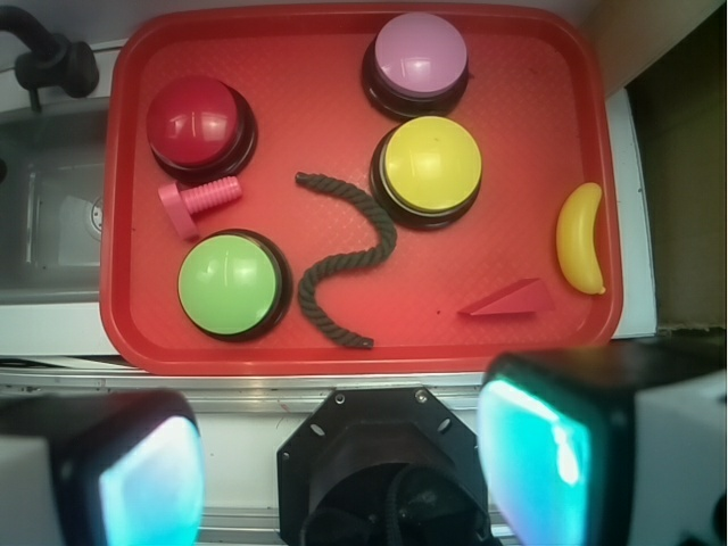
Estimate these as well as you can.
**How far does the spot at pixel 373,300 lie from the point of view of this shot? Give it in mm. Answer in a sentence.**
I'd say 295 mm.

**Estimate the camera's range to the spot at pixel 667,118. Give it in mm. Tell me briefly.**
281 mm.

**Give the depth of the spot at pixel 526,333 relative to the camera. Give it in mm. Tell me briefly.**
About 296 mm.

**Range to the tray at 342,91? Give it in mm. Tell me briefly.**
Close to 305 mm.

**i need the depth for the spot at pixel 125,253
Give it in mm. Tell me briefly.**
Maybe 292 mm.

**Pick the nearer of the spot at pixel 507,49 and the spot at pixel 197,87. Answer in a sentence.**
The spot at pixel 197,87 is nearer the lens.

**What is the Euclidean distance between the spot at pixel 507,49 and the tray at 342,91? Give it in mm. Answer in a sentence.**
It comes to 151 mm.

